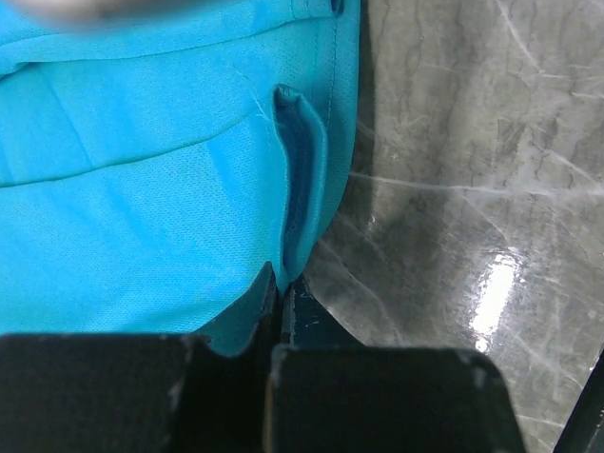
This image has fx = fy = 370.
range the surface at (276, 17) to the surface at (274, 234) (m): 0.091
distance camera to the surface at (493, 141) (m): 0.139
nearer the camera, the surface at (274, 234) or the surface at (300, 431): surface at (300, 431)
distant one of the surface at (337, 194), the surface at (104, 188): surface at (104, 188)
